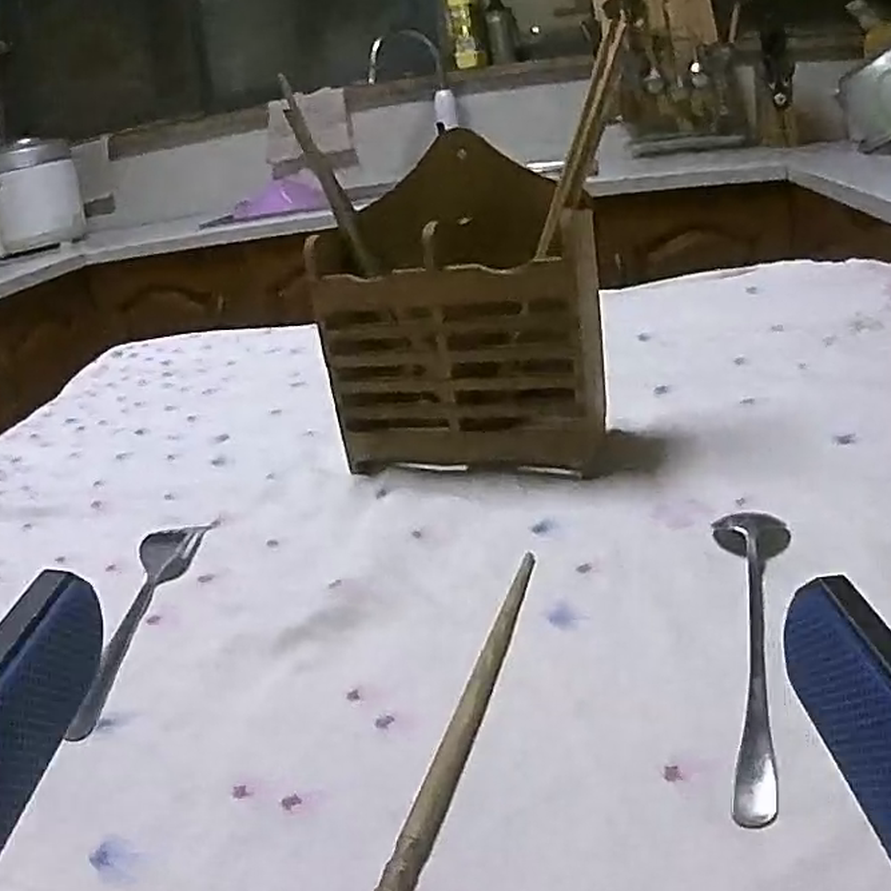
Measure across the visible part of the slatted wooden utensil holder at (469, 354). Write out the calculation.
Actual size ≈ 18.8 cm
Edges: (442, 135), (464, 465)
Size in pixels = √((464 − 442)² + (465 − 135)²) = 331 px
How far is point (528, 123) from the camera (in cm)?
192.5
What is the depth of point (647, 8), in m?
1.662
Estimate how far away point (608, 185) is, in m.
1.409
